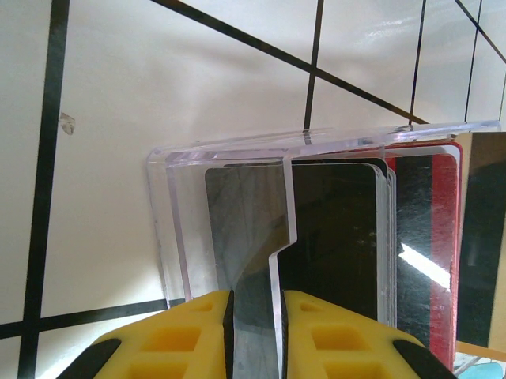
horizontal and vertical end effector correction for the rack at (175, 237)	2.7 centimetres to the left; 1.0 centimetres up
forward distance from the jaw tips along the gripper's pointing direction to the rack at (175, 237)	2.0 centimetres
